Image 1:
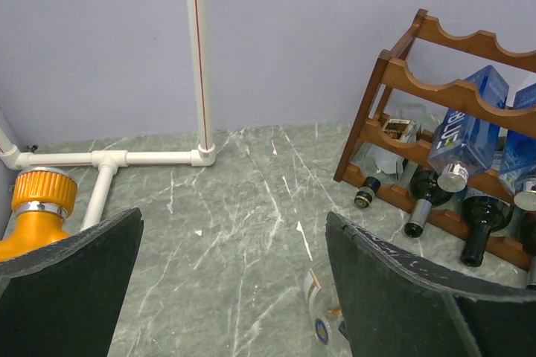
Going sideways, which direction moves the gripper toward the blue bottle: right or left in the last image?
right
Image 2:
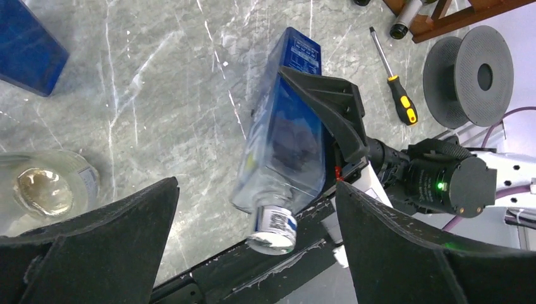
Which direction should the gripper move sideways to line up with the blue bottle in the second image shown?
left
